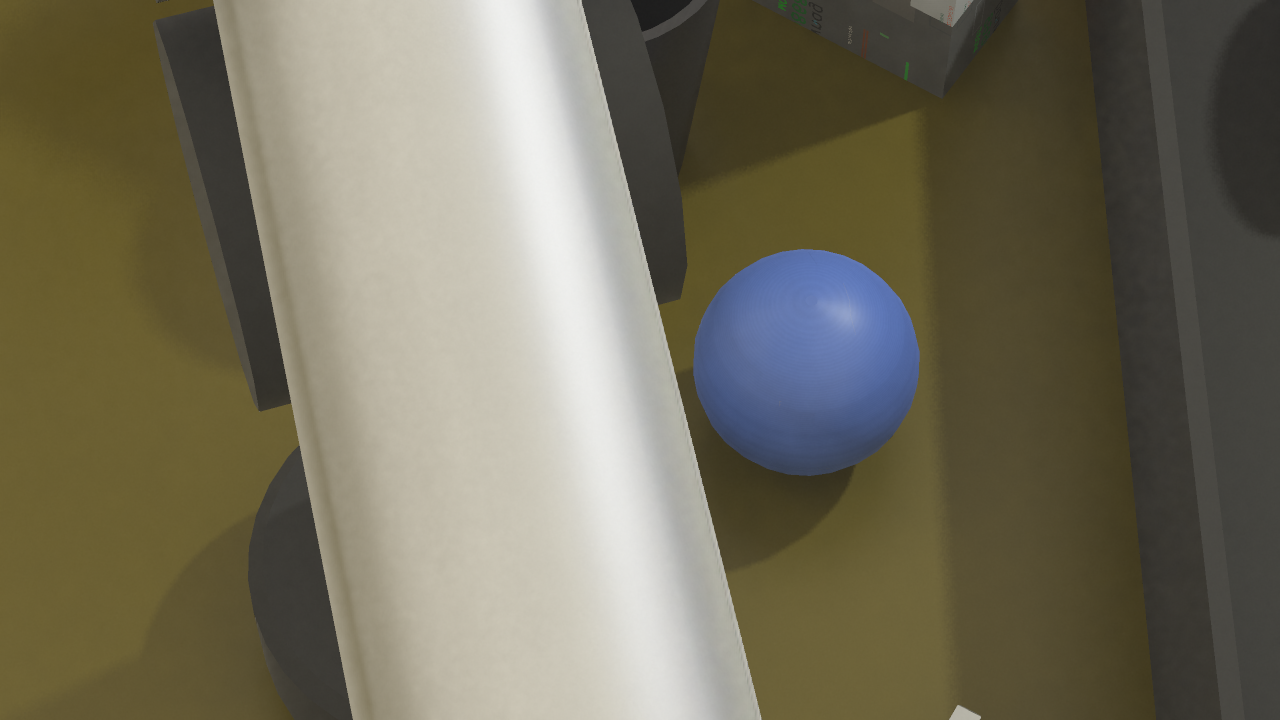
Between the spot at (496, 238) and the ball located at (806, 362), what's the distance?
about 27.7 cm
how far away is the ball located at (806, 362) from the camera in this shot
about 71.4 cm
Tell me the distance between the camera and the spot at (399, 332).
about 44.1 cm
